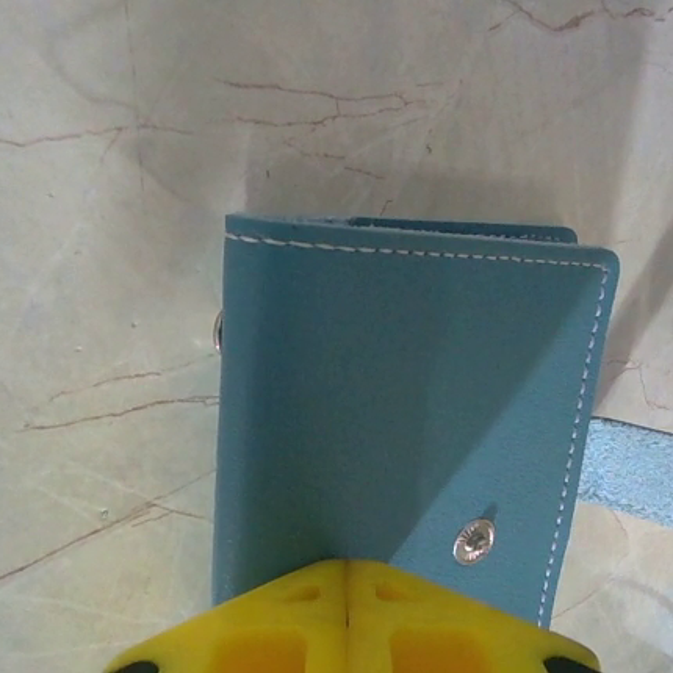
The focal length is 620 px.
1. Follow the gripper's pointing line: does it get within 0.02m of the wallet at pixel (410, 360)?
nope
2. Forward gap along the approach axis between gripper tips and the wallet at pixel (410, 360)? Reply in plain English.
Looking down the gripper's axis, the fingertips are behind the wallet at pixel (410, 360) by 1.1cm.
